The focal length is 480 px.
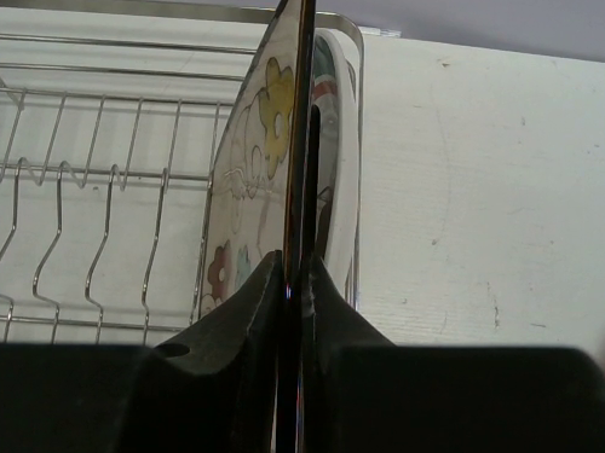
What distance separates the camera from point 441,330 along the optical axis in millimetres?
345

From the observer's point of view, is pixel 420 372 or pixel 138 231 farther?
pixel 138 231

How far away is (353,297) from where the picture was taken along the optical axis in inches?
13.66

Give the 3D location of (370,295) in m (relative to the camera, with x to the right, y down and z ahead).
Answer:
(0.051, 0.051, 0.351)

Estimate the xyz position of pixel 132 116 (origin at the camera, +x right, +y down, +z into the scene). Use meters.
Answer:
(-0.138, -0.090, 0.386)

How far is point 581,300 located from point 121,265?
1.133ft

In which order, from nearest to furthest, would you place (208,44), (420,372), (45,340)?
(420,372) < (45,340) < (208,44)

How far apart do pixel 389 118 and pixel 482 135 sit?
7.8cm

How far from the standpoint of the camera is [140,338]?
34.2 centimetres

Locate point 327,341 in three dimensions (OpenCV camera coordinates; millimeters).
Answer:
(4, 19, 81)

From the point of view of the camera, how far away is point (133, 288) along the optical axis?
13.83 inches

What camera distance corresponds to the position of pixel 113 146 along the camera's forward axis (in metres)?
0.379

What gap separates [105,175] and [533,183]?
33.9 cm

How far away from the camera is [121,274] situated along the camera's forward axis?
0.354 metres

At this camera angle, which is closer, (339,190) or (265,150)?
(339,190)

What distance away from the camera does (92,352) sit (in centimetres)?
3.4

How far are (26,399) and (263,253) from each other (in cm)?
14.1

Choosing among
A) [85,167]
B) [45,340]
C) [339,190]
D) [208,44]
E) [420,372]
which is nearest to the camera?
[420,372]

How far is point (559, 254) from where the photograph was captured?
1.178 feet

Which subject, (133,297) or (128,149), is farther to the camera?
(128,149)

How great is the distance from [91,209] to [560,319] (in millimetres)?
364

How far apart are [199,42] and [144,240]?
0.580 ft

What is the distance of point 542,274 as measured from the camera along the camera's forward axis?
35.5cm
